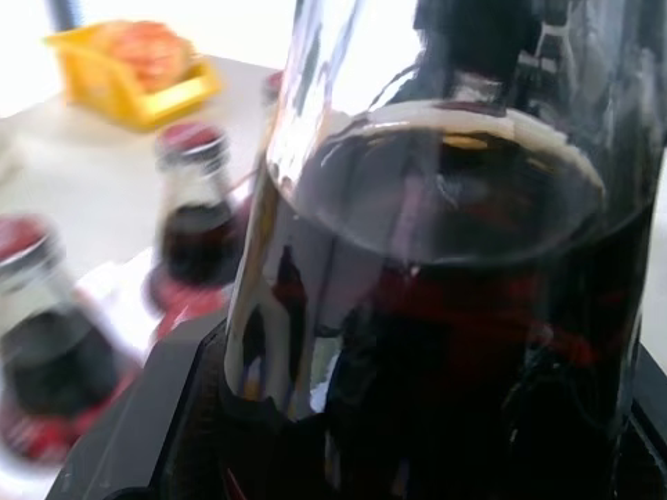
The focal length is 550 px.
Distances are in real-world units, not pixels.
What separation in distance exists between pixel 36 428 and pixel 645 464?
0.216 meters

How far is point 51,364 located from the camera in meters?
0.203

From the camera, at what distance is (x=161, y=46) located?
65.2cm

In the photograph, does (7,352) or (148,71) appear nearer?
(7,352)

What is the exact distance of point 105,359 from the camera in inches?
8.71

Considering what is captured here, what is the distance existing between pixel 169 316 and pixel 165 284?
17 millimetres

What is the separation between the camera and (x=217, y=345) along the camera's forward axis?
74 mm

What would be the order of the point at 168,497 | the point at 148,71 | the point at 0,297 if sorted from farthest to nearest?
the point at 148,71, the point at 0,297, the point at 168,497

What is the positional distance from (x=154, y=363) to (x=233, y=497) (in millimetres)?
20

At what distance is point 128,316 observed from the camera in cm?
27.7

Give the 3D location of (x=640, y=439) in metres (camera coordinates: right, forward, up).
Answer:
(0.036, 0.062, -0.022)

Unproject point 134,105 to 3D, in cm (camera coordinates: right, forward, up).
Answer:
(-22.0, 61.1, 15.9)

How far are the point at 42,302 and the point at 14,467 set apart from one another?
0.068 meters

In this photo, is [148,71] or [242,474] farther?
[148,71]

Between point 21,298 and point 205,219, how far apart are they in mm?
95

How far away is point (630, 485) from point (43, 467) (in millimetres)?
215

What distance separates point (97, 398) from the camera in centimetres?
21.5

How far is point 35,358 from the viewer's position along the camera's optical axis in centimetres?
20.0

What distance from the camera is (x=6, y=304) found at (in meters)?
0.187

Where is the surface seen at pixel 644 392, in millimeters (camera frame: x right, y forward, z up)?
(39, 68, -18)

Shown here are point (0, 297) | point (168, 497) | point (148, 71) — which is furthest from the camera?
point (148, 71)

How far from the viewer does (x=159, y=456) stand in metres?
0.058
